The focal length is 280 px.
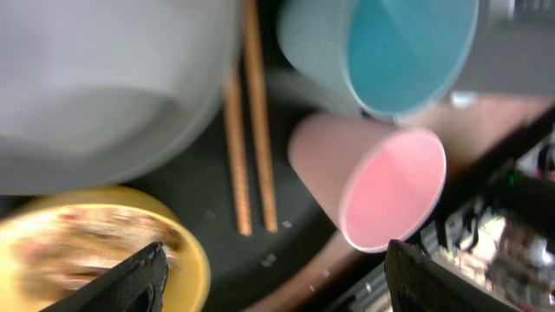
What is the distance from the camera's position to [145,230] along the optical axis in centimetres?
17.2

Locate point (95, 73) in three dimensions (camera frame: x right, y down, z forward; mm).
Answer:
(-101, -46, 155)

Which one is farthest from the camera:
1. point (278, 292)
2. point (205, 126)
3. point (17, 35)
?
point (278, 292)

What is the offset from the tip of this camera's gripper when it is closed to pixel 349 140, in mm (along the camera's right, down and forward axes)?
(42, -43, 66)

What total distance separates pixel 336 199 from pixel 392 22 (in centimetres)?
10.4

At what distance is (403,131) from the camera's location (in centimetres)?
14.7

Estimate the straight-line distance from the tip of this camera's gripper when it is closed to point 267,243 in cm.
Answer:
16.6

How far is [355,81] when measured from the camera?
0.495ft

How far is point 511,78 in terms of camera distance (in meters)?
0.185

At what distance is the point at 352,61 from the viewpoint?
0.165m

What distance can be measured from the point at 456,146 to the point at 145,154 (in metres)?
0.319

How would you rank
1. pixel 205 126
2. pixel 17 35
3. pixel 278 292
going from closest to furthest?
pixel 17 35 → pixel 205 126 → pixel 278 292

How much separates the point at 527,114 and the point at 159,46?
429 mm

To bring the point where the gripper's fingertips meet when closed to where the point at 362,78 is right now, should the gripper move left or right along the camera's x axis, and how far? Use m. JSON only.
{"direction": "right", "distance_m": 0.047}

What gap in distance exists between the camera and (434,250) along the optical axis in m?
0.351

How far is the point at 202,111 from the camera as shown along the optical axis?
187 mm

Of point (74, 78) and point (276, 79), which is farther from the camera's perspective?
point (276, 79)

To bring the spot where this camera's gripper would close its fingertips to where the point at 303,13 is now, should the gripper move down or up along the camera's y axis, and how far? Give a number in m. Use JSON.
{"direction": "up", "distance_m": 0.106}

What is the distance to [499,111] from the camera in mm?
325

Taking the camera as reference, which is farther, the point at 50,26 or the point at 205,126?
the point at 205,126

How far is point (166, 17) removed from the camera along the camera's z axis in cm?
15.8

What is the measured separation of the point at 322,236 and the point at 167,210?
15.4 centimetres

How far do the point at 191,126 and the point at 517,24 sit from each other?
0.212 metres

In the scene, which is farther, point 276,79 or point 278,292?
point 278,292

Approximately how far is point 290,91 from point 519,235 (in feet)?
1.128

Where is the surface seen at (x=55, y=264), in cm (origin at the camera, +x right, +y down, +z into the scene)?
(-13.0, 6.3, 16.3)

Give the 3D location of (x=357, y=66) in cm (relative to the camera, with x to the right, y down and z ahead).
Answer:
(4.6, -5.2, 16.2)
